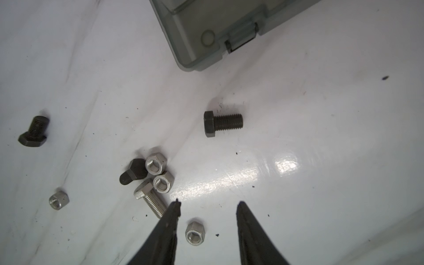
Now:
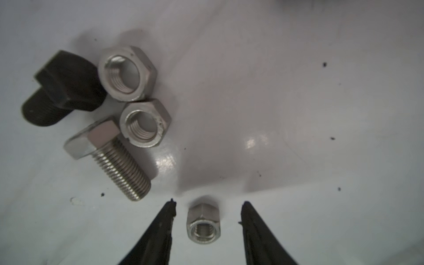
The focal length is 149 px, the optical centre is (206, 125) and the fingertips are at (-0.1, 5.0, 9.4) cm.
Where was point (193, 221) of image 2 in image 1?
[188, 230]
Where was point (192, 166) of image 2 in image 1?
[186, 201]
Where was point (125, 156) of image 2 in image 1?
[155, 197]
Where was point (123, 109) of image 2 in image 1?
[154, 177]
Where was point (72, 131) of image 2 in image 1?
[135, 185]
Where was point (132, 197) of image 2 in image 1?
[159, 216]
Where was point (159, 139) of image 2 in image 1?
[168, 189]
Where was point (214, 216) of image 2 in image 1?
[199, 229]
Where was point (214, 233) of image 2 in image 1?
[199, 239]
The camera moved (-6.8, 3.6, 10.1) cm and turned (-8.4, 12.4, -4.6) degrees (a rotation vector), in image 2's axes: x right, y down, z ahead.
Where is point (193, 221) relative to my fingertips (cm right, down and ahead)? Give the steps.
Same point in image 1: (188, 230)
Lens distortion: small
Without the rotation = (188, 230) rotated by (8.4, -12.4, 4.6) degrees = (150, 202)
Parallax in x = 150 - 193 = -43 px
Pixels from centre = 150 - 206 = -56 px
Depth = (focal length * move right - pixels from centre * move ahead) / parallax = (149 * (-6.8) - (-56) * 10.1) / (-43) = (-1013.2 - (-565.6)) / (-43) = -447.6 / (-43) = 10.4 cm
Right of the camera ≈ -0.9 cm
Down from the camera ≈ 6.3 cm
From the fingertips = (right, down, depth) - fingertips = (-0.9, 6.3, 10.4) - (-0.1, 5.0, 9.4) = (-0.8, 1.3, 1.0) cm
Would the fingertips close on that exact spot? maybe
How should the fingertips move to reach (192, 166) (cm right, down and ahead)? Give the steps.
Same point in image 1: (186, 201)
Lens distortion: small
Without the rotation = (186, 201) rotated by (8.4, -12.4, 4.6) degrees = (149, 176)
Parallax in x = 149 - 192 = -43 px
Pixels from centre = 149 - 206 = -57 px
Depth = (focal length * move right - pixels from centre * move ahead) / parallax = (149 * (-6.8) - (-57) * 10.1) / (-43) = (-1013.2 - (-575.7)) / (-43) = -437.5 / (-43) = 10.2 cm
Right of the camera ≈ -1.0 cm
Down from the camera ≈ 2.6 cm
From the fingertips = (right, down, depth) - fingertips = (-1.0, 2.6, 10.2) - (-0.1, 5.0, 9.4) = (-0.9, -2.4, 0.8) cm
Would the fingertips close on that exact spot? no
